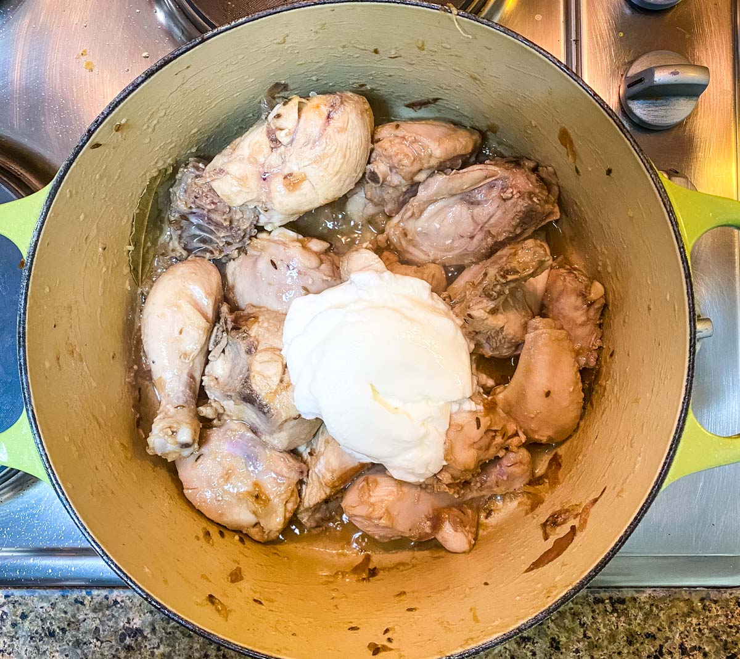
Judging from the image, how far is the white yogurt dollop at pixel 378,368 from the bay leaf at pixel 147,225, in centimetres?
14.7 centimetres.
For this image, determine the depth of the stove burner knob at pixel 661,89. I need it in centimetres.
38.2 centimetres.
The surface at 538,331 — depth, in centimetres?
38.5 centimetres.
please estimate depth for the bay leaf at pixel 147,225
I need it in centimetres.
40.5 centimetres.
